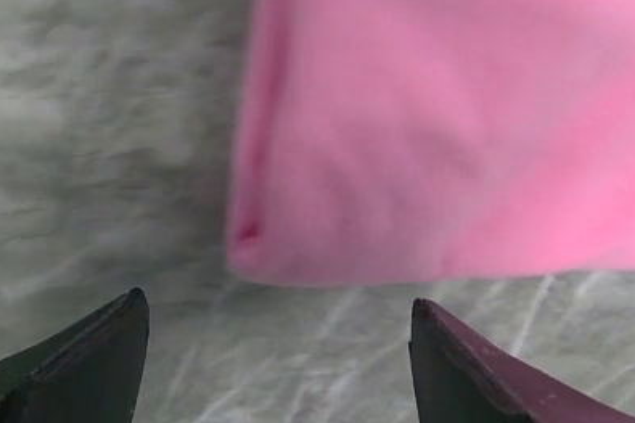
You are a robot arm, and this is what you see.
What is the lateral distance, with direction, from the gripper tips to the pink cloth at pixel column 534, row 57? 2.5 inches right
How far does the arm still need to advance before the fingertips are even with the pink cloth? About 2.1 inches
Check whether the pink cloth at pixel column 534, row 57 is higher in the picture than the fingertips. Yes
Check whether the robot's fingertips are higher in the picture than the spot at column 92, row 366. Yes
